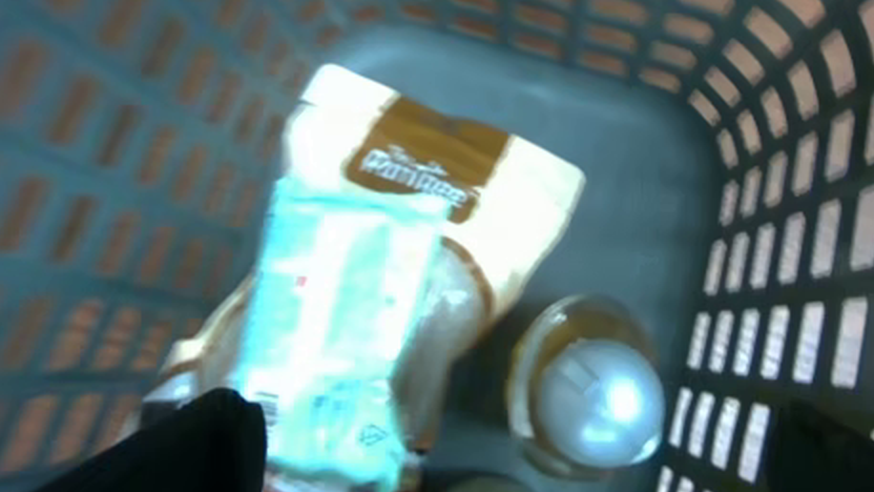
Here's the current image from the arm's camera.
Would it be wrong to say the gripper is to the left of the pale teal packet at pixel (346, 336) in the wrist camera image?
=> yes
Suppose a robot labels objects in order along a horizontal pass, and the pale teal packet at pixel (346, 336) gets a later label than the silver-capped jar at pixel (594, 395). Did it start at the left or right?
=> right
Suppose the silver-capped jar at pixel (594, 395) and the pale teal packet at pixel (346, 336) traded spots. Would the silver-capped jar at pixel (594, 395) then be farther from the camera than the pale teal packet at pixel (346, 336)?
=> yes
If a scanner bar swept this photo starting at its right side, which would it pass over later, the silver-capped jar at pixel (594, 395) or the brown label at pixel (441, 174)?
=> the brown label
